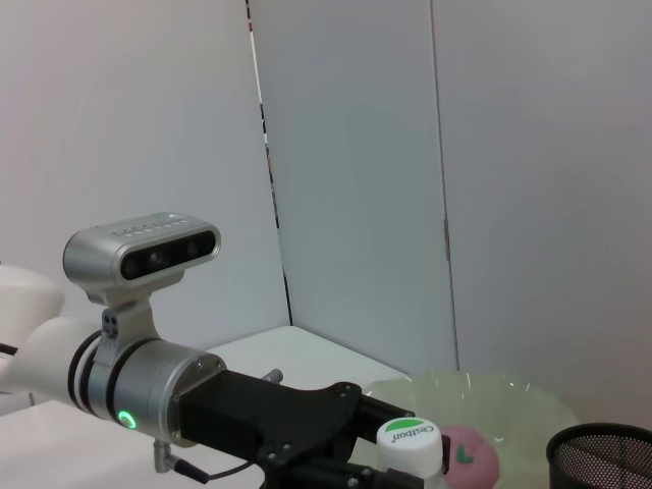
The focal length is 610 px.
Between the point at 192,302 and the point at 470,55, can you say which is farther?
the point at 192,302

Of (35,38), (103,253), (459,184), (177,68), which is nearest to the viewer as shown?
(103,253)

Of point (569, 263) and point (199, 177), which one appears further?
point (199, 177)

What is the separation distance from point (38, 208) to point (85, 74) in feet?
0.620

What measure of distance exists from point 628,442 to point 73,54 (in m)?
0.778

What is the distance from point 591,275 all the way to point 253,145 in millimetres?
600

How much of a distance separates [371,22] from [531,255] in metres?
0.321

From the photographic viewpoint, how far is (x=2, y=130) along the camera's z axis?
789 mm

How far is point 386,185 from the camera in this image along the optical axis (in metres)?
0.743

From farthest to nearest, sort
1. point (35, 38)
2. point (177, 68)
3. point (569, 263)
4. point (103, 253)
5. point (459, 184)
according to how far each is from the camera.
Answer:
point (177, 68), point (35, 38), point (459, 184), point (569, 263), point (103, 253)

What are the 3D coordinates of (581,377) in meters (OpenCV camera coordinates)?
(0.224, 0.119, 0.562)

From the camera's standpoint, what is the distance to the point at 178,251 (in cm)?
38.5

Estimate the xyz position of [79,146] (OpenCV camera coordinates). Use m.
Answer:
(-0.342, -0.135, 0.842)

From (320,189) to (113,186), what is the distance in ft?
0.952

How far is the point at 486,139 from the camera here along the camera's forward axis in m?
0.592

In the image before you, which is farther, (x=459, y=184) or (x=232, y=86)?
(x=232, y=86)

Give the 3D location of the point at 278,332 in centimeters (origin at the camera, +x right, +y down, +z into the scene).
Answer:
(-8.9, 14.2, 100.8)

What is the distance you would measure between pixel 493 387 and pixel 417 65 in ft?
1.121

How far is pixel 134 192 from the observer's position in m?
0.889

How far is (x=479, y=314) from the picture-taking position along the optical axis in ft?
2.151

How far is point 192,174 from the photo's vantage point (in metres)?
0.932

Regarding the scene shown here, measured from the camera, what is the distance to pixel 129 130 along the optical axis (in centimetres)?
87.5

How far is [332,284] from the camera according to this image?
909 millimetres
